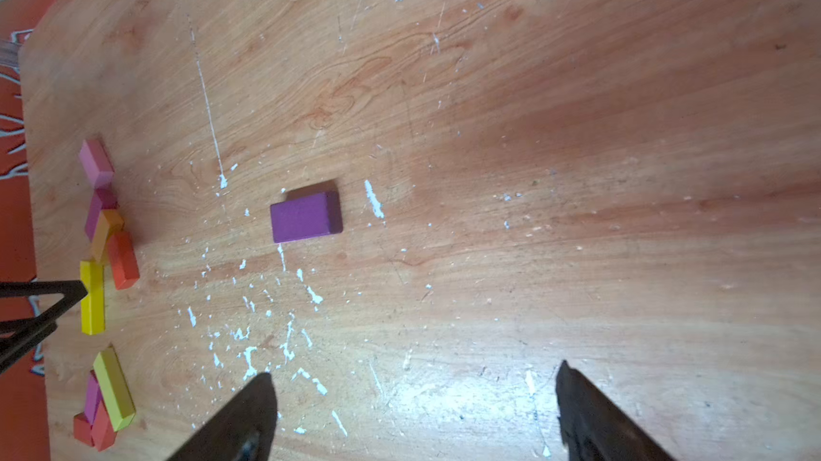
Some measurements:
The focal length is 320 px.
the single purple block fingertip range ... 0.169 m.
